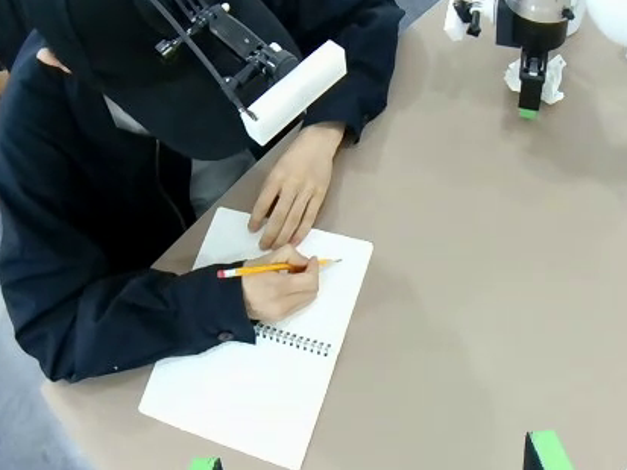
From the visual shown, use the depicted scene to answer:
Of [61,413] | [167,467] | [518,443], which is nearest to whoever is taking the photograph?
[518,443]

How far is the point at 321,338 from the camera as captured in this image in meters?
0.616

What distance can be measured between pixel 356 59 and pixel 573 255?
0.370 m

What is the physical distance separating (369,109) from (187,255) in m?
0.297

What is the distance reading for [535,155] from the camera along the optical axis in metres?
0.669

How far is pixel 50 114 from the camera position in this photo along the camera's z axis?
579mm

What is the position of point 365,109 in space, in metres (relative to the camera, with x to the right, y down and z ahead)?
(0.065, -0.161, 0.690)

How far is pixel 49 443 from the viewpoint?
4.864 feet

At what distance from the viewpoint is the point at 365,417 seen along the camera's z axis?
1.883 ft

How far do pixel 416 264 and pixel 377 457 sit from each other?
226mm

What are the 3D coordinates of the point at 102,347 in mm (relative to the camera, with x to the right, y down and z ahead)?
(-242, 125, 587)

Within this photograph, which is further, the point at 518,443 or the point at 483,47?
the point at 483,47

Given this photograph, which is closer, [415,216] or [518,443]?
[518,443]

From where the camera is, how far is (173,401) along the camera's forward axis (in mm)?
613

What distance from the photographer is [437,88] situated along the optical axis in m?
0.731

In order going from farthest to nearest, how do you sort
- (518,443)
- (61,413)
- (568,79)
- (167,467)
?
(568,79) > (61,413) > (167,467) > (518,443)

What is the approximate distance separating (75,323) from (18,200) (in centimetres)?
15.9

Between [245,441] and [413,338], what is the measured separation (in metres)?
0.223

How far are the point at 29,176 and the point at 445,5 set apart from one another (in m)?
0.642

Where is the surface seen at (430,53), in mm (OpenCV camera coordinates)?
(167, -266, 759)

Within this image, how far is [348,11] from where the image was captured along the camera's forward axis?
2.340 ft

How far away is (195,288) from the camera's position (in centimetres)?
59.9

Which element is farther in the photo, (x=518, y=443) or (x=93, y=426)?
(x=93, y=426)
